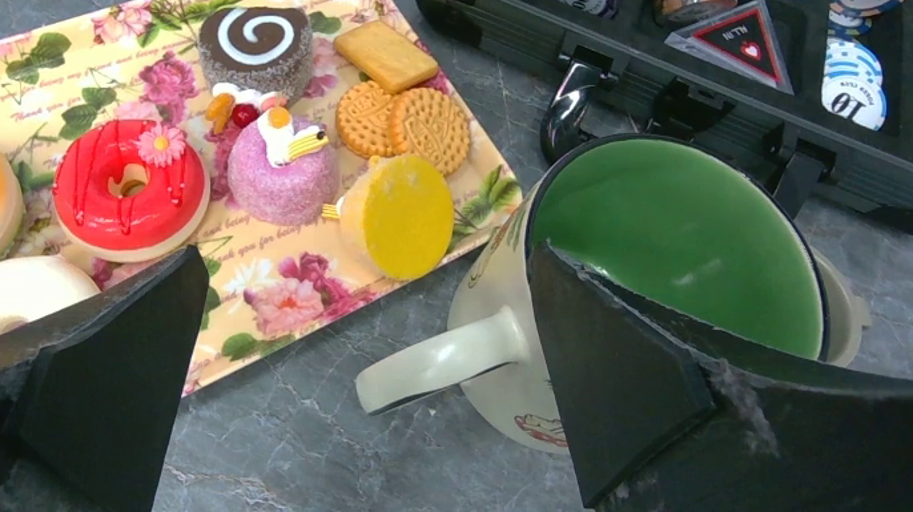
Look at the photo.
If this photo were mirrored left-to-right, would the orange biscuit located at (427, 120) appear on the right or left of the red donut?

left

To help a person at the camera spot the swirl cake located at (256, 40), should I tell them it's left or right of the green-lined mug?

left

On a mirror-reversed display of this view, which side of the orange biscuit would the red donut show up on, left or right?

right

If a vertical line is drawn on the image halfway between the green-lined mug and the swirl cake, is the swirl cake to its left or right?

left

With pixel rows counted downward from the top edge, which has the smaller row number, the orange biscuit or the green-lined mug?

the orange biscuit

